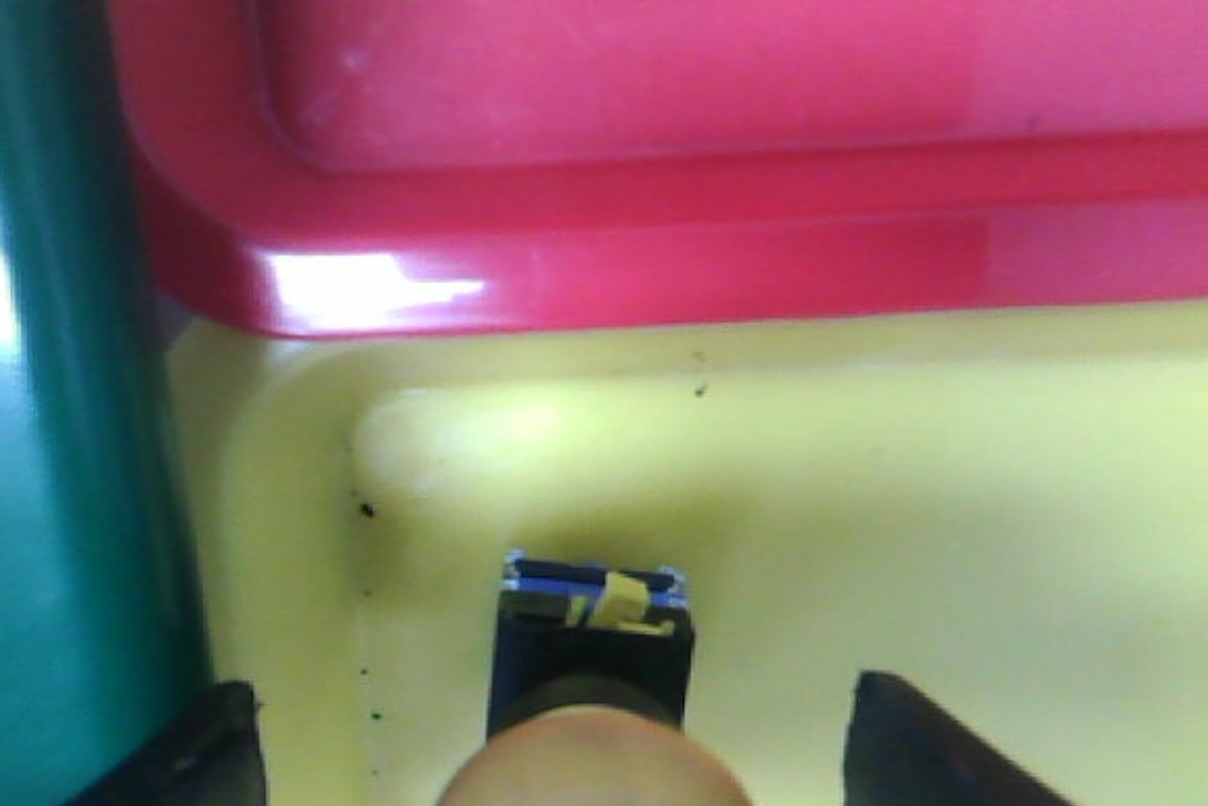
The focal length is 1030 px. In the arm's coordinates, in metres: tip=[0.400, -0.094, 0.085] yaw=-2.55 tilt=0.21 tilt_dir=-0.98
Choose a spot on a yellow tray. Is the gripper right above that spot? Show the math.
Yellow tray: pixel (972, 503)
Spot straight below the gripper: (581, 761)
Error right in the image ≈ 0.071 m
Error up in the image ≈ 0.015 m
Image right, in the arm's axes = (cos(yaw), sin(yaw)) = (cos(-2.55), sin(-2.55)) = (-0.830, -0.558)
Image up, in the arm's axes = (-sin(yaw), cos(yaw)) = (0.558, -0.830)
Move = error right · image right + error up · image up = 0.071 · (-0.830, -0.558) + 0.015 · (0.558, -0.830) = (-0.051, -0.052) m
Target = tip + move = (0.400, -0.094) + (-0.051, -0.052) = (0.349, -0.146) m
Length of the move = √((-0.051)² + (-0.052)²) = 0.073 m
Lined up (within 0.02 m)? 0.073 ≥ 0.02, so no
